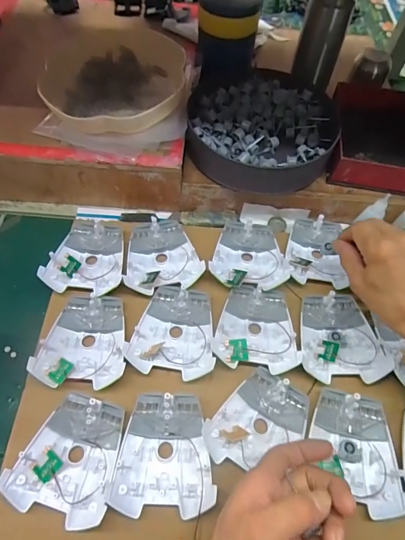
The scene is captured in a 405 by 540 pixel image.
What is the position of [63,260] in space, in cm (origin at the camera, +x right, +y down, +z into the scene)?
(-18.1, -1.3, 45.3)

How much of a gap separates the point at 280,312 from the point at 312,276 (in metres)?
0.07

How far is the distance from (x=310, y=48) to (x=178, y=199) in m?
0.30

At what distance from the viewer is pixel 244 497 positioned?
10.08 inches

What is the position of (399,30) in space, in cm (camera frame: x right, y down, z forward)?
(38.0, -46.2, 67.1)

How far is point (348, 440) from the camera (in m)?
0.37

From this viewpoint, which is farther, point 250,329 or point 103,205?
point 103,205

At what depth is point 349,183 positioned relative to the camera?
48.1 cm

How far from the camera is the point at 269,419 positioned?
37.9 cm

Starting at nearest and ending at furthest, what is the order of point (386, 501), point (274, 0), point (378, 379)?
point (386, 501) → point (378, 379) → point (274, 0)

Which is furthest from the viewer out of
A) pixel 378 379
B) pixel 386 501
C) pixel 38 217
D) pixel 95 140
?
pixel 38 217

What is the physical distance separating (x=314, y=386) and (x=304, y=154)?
0.31m

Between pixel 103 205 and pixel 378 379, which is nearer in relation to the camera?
pixel 378 379

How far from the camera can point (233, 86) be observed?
53.2 cm

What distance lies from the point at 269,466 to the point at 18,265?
398 millimetres

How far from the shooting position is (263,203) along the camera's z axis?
50.2cm

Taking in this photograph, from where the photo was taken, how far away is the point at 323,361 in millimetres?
403

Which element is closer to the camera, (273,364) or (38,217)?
(273,364)

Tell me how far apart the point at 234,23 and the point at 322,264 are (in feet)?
1.26

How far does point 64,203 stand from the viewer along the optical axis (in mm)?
531

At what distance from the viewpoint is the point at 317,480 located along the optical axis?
28.1cm

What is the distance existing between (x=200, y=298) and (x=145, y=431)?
0.16 m

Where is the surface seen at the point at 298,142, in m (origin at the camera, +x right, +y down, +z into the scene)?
(0.139, -0.185, 0.501)
